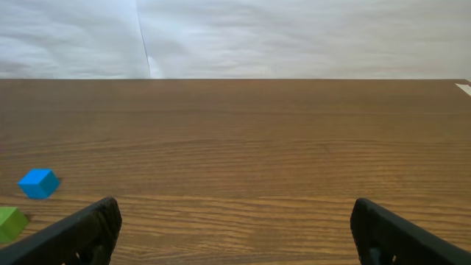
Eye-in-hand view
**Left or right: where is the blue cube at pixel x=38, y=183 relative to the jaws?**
Hmm, left.

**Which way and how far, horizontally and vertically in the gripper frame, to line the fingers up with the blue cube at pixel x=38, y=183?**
Move the gripper 243 millimeters left and 118 millimeters down.

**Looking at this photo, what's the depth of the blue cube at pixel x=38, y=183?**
Estimated at 293 millimeters.

